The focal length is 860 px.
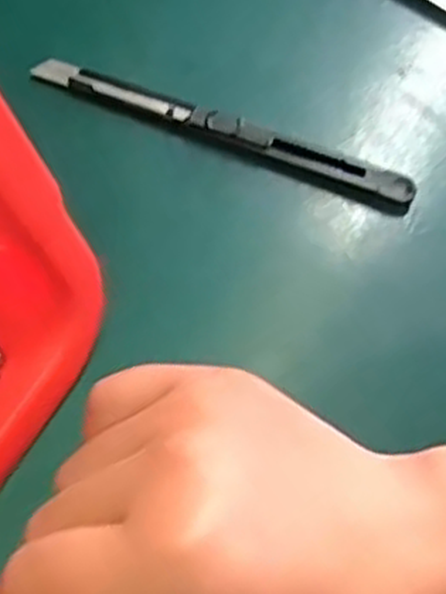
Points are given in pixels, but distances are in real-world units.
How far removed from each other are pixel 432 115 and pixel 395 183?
0.040 m

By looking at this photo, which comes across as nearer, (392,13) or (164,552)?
(164,552)

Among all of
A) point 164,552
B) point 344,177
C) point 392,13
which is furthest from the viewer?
point 392,13

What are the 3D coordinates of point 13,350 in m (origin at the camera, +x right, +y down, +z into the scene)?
(-0.068, 0.017, 0.277)

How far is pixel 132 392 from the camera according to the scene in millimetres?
227

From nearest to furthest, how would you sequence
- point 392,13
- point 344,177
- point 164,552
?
point 164,552
point 344,177
point 392,13

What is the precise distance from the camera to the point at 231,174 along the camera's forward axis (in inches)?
12.66

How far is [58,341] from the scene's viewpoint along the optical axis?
0.895 feet

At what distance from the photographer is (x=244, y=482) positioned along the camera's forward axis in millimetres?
193

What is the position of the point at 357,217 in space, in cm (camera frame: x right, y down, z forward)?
(4.9, -2.9, 31.9)

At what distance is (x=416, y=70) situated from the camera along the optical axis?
0.349 meters

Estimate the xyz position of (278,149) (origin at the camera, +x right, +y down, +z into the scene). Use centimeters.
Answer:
(2.1, -5.6, 32.3)

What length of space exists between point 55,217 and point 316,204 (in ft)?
0.353

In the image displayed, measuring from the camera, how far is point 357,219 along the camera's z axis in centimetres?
31.9

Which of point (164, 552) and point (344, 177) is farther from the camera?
point (344, 177)

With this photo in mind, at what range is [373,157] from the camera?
327mm

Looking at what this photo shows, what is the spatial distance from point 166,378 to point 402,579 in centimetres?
7.4

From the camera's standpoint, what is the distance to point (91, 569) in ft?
0.604

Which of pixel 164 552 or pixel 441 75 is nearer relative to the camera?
pixel 164 552

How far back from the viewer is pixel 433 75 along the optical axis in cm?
34.5

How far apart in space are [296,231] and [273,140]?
0.035m

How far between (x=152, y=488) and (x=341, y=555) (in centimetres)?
4.5

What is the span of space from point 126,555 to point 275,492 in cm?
3.6
